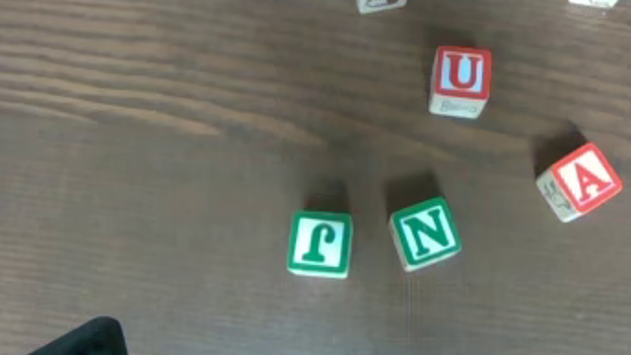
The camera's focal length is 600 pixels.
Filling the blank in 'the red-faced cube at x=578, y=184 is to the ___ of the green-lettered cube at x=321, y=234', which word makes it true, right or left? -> right
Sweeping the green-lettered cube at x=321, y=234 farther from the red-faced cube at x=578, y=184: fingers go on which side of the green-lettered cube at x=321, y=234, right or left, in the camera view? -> right
